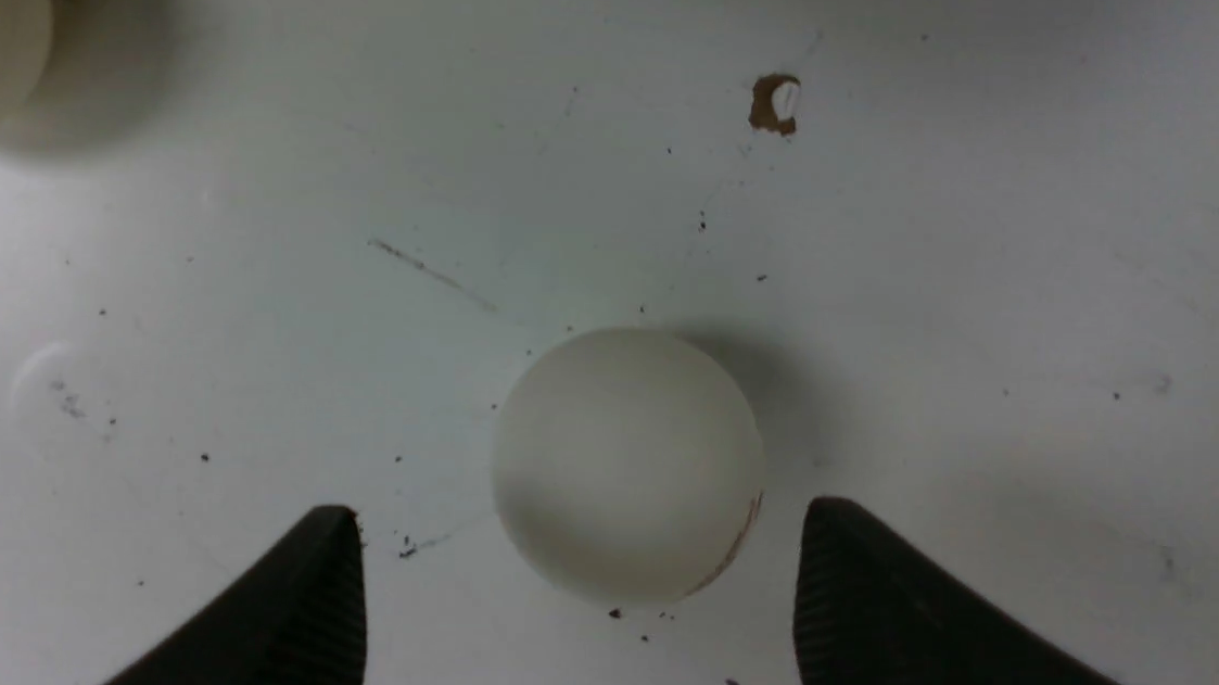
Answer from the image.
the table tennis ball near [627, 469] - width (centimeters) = 3.8
